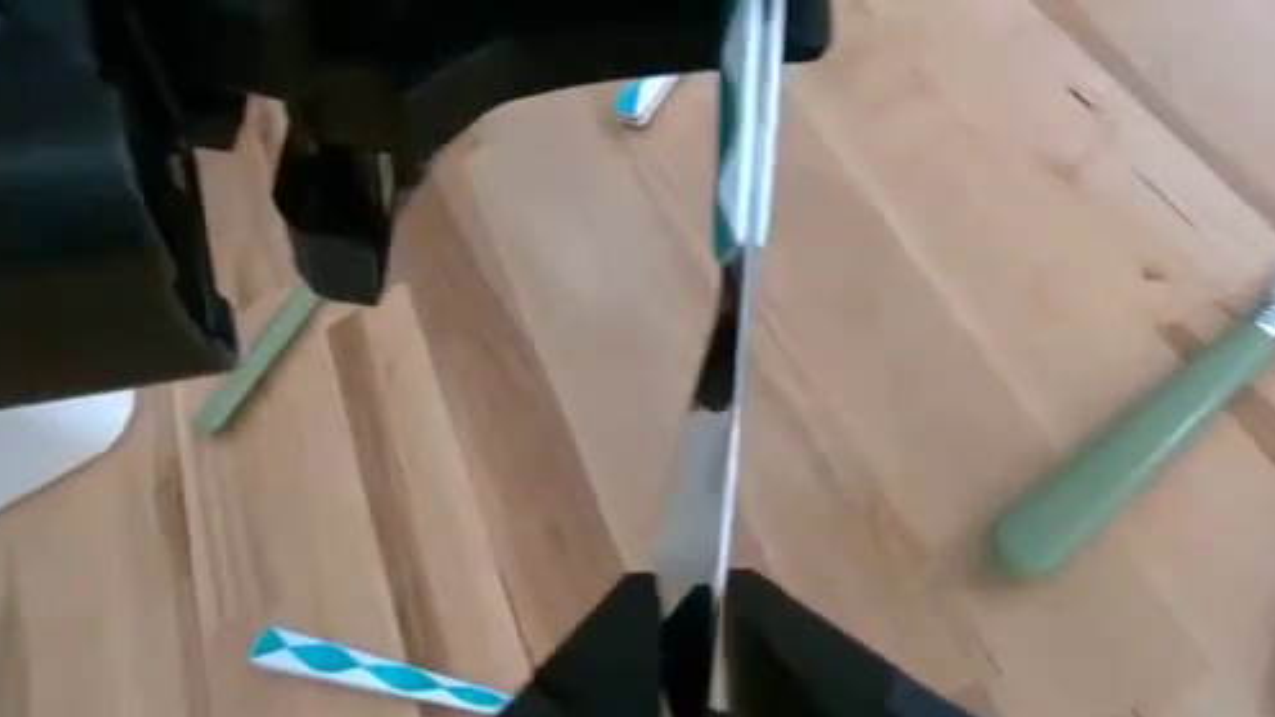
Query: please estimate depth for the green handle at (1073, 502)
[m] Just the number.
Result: 0.23
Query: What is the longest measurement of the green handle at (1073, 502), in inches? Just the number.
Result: 4
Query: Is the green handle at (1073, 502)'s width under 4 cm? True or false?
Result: true
